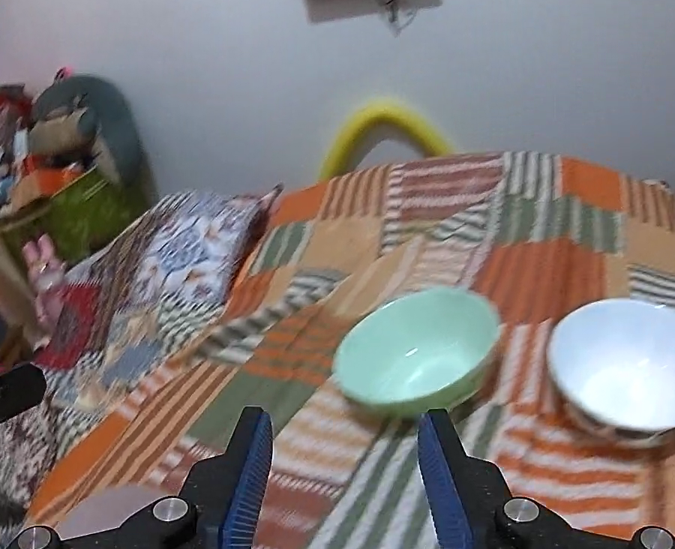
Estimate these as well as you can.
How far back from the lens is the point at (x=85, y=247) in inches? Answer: In camera coordinates, the point at (x=85, y=247) has a depth of 56.1 inches.
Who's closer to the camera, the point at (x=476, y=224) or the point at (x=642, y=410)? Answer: Weighing the point at (x=476, y=224) against the point at (x=642, y=410) for camera distance, the nearer is the point at (x=642, y=410).
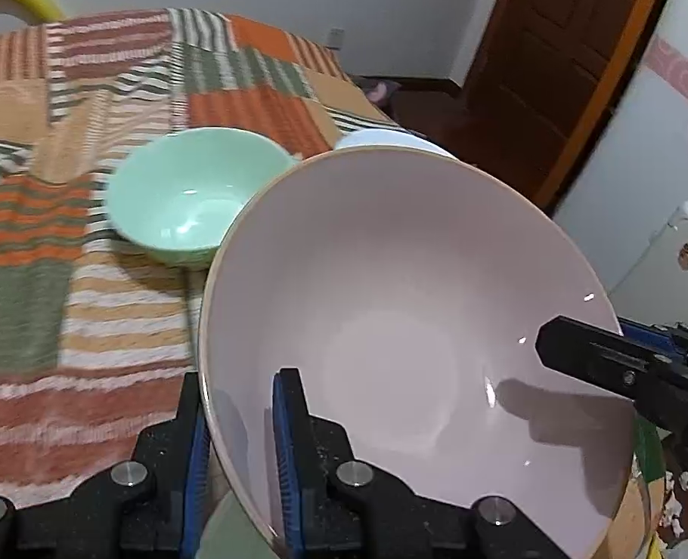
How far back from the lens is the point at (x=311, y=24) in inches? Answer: In camera coordinates, the point at (x=311, y=24) has a depth of 63.5 inches.
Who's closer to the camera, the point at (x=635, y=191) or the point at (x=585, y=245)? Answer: Weighing the point at (x=635, y=191) against the point at (x=585, y=245) for camera distance, the nearer is the point at (x=635, y=191).
